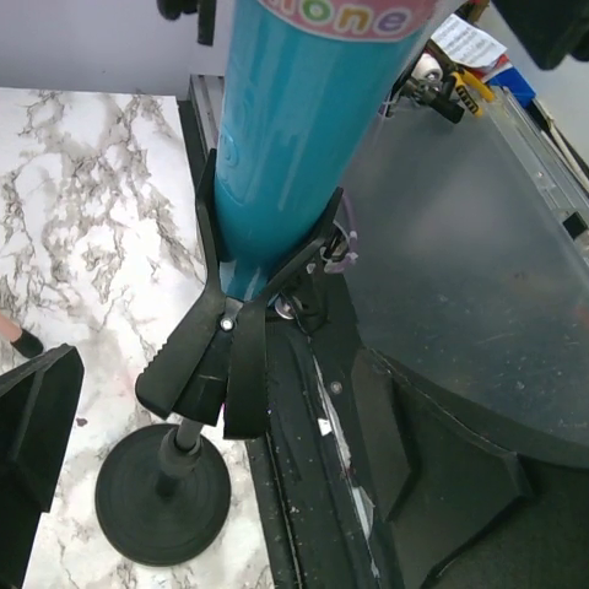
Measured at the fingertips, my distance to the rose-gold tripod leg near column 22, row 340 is 32.2 centimetres.
